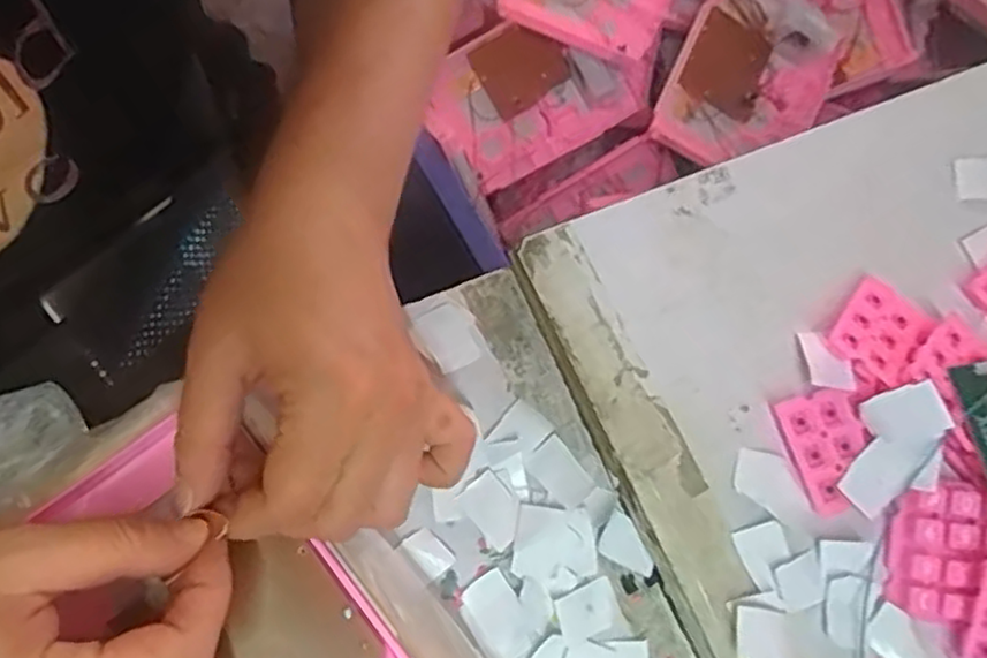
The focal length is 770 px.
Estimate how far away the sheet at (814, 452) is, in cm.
33.0
